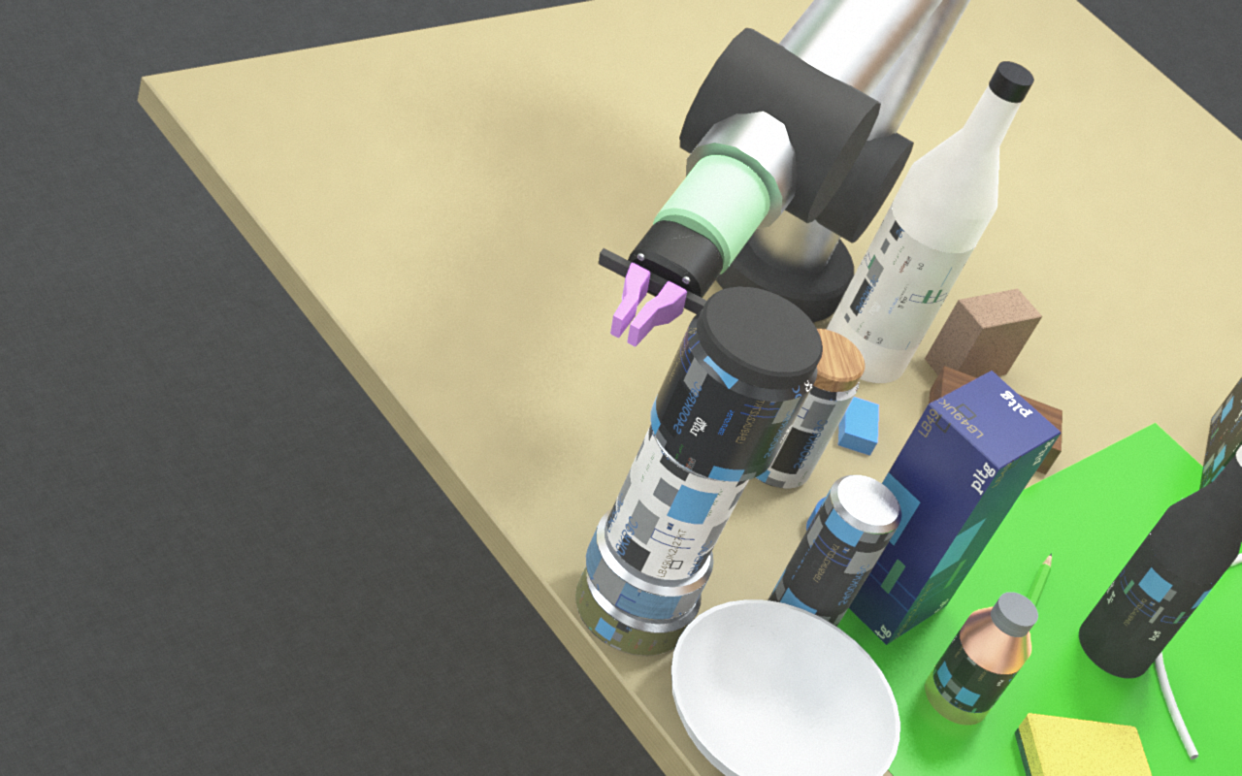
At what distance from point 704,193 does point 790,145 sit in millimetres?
77

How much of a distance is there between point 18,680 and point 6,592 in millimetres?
110

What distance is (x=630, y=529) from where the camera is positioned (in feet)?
4.281

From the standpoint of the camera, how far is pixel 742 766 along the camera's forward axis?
1.317 m

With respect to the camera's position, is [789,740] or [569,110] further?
[569,110]

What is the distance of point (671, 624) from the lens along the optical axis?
1.348m

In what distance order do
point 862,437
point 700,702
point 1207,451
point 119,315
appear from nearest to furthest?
point 700,702 < point 862,437 < point 1207,451 < point 119,315

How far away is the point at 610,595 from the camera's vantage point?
4.377ft

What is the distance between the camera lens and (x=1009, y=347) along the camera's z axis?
5.548ft

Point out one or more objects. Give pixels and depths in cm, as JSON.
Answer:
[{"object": "bowl", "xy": [782, 695], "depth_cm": 137.4}, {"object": "can", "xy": [839, 548], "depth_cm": 134.7}]

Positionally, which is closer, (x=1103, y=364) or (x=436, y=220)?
(x=436, y=220)

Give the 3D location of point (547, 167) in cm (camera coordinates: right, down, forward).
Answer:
(-6.5, -19.6, 173.5)

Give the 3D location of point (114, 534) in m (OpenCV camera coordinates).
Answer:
(-0.540, 0.157, 2.084)

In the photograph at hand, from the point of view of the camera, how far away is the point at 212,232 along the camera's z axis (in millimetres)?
2470

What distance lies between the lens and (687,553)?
1.304m

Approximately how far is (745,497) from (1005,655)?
9.81 inches

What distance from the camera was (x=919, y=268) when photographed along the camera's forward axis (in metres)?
1.576

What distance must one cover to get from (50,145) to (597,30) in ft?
2.978
